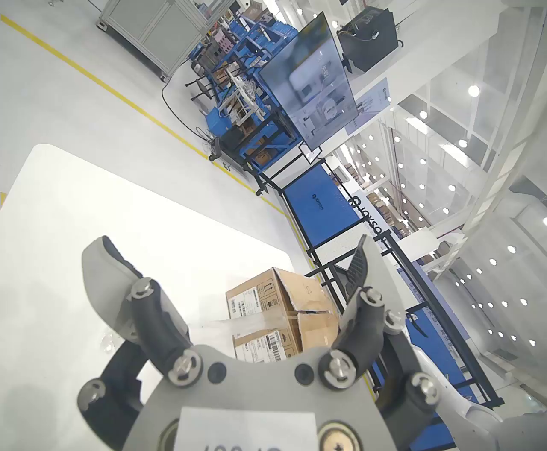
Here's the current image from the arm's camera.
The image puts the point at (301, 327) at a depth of 0.4m.
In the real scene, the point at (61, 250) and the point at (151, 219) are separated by 0.2m, point to point.
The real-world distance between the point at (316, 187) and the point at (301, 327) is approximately 3.9m.
